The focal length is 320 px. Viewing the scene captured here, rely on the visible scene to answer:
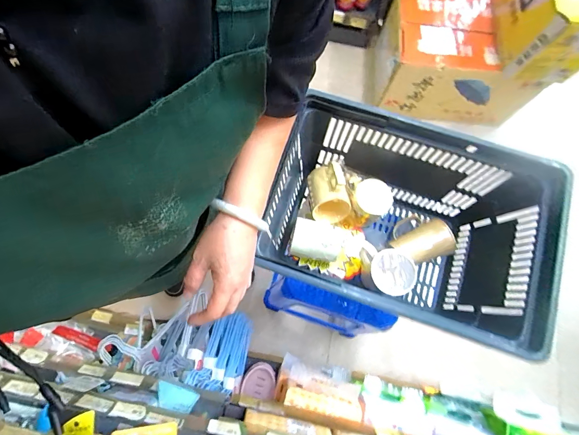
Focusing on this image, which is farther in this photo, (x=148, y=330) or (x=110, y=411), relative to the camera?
(x=148, y=330)

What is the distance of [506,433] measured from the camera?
774 millimetres

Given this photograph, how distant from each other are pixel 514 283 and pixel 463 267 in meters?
0.141

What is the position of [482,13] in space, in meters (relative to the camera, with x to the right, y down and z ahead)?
(0.673, -0.713, 1.169)

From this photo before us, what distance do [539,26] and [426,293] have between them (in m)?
0.907

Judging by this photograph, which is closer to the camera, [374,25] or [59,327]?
[59,327]

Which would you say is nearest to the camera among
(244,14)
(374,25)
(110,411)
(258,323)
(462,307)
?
(244,14)

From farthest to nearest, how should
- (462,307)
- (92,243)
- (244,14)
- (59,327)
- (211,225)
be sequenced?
(59,327) → (462,307) → (211,225) → (92,243) → (244,14)

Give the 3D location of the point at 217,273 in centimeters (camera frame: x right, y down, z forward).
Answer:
(-7.7, 5.9, 32.6)

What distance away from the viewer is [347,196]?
683mm

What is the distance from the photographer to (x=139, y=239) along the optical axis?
237 mm

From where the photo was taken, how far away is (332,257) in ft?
2.134

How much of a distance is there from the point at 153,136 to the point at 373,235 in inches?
25.53

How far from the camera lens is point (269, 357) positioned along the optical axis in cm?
98.9

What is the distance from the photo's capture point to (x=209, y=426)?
0.547 metres

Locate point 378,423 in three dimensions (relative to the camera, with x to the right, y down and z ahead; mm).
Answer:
(210, 490, 750)

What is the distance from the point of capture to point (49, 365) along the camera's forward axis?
705mm

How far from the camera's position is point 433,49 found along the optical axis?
113.1 centimetres

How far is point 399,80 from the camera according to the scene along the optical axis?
4.010 ft

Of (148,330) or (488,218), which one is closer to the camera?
(488,218)

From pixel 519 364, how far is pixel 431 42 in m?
1.225

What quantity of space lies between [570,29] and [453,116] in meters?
0.363

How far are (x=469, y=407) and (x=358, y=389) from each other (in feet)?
1.001
